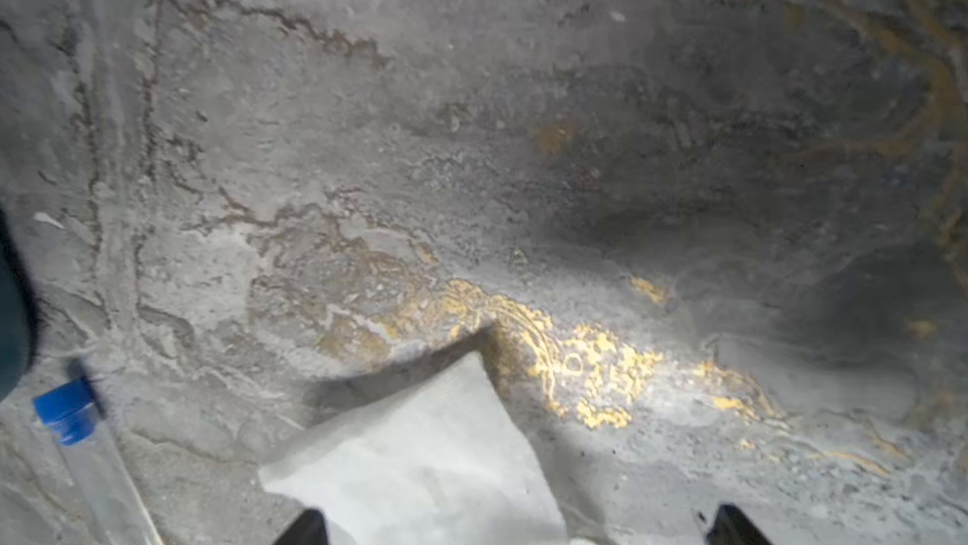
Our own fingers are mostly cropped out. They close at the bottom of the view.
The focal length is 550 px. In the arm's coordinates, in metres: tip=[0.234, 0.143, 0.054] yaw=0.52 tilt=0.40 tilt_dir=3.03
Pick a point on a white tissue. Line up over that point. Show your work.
White tissue: at (433, 489)
Where the gripper would land: (587, 402)
Offset right in the picture ≈ -0.041 m
Offset up in the picture ≈ -0.029 m
Picture right, in the arm's axes = (cos(yaw), sin(yaw)) = (cos(0.52), sin(0.52)) = (0.868, 0.497)
Picture up, in the arm's axes = (-sin(yaw), cos(yaw)) = (-0.497, 0.868)
Move = offset right × picture right + offset up × picture up = -0.041 × (0.868, 0.497) + (-0.029) × (-0.497, 0.868) = (-0.021, -0.046) m
Goal = tip + move = (0.234, 0.143) + (-0.021, -0.046) = (0.213, 0.097) m
Length of the move = √((-0.021)² + (-0.046)²) = 0.051 m
Lined up before the move (within 0.02 m)? 0.051 ≥ 0.02, so no
